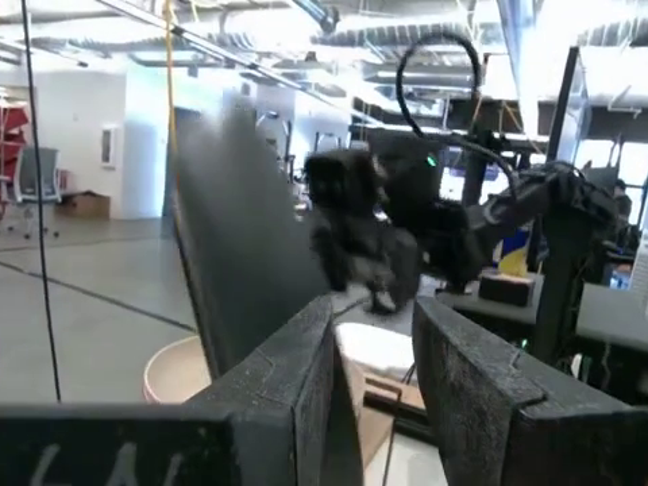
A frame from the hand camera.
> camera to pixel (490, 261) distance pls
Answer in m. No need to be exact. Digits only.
0.42
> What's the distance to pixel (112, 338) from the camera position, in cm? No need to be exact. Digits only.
274
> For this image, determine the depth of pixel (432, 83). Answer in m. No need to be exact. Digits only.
4.88
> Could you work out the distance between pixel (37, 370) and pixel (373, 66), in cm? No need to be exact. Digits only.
449
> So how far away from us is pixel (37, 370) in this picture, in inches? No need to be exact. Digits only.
90
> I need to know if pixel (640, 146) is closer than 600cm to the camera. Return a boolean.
True
